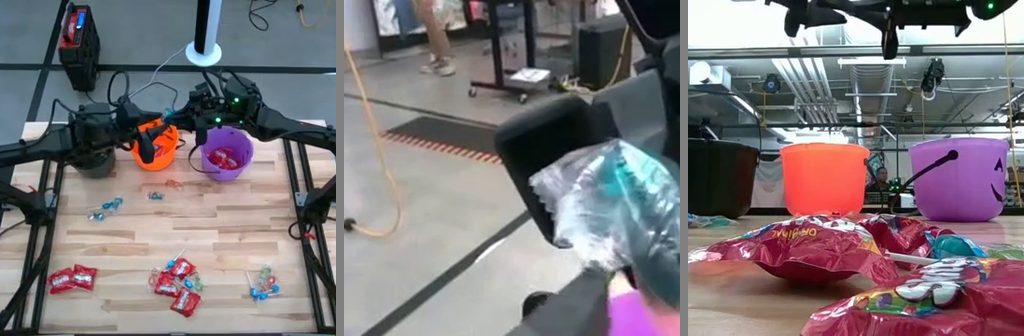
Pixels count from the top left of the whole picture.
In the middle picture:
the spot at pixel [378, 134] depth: 3.87 m
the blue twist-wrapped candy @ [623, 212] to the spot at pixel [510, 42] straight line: 5.10 m
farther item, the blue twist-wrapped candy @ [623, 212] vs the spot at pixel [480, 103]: the spot at pixel [480, 103]
